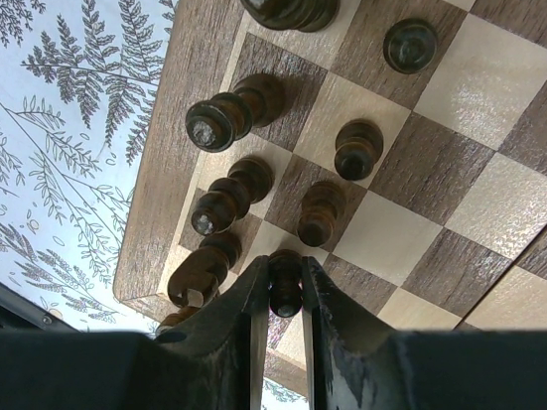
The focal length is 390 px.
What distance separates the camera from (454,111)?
0.396ft

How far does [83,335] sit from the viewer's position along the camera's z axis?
3.4cm

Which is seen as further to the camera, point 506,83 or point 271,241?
point 271,241

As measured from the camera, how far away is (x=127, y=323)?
240 millimetres

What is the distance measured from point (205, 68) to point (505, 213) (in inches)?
4.52

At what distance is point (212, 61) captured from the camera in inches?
5.35

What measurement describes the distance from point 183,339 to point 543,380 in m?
0.06

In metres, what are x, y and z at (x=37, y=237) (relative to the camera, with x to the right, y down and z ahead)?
(-0.138, 0.019, 0.230)

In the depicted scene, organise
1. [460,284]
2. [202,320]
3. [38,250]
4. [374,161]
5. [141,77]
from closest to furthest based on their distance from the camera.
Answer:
[202,320] → [374,161] → [460,284] → [141,77] → [38,250]

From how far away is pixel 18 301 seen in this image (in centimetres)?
26.0

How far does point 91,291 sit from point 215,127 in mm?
185

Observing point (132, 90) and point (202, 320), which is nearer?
point (202, 320)

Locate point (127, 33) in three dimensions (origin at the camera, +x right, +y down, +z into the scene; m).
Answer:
(-0.061, -0.072, 0.166)

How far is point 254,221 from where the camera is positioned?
0.16 m

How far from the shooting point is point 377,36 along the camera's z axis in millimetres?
118

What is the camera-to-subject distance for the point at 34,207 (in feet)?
0.72

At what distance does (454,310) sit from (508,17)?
0.337ft

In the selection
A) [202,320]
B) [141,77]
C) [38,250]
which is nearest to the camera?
[202,320]

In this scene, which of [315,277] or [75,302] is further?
[75,302]

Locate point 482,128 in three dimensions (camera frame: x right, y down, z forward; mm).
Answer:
(66, -24, 120)

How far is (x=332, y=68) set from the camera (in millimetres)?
126

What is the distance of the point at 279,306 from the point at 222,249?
0.03m
